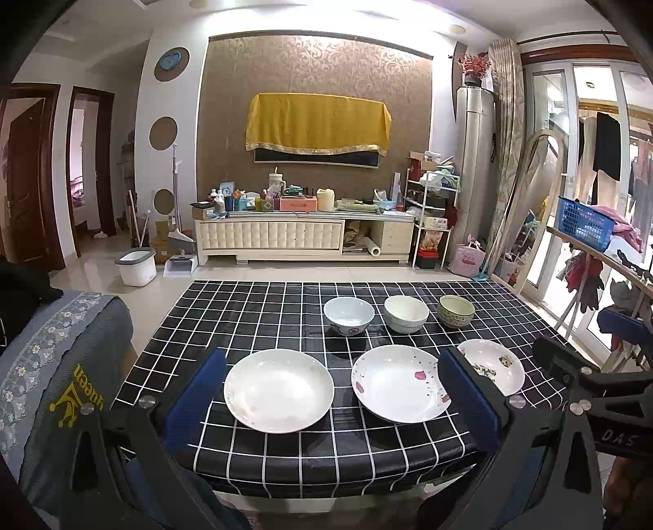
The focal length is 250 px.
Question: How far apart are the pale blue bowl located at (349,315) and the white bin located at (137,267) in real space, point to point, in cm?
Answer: 158.2

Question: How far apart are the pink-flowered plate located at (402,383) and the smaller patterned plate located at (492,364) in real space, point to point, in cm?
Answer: 23.3

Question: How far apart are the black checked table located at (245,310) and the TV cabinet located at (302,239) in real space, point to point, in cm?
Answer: 131.2

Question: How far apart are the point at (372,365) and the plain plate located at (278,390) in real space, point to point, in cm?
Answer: 18.1

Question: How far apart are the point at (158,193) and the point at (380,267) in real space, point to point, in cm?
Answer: 211.5

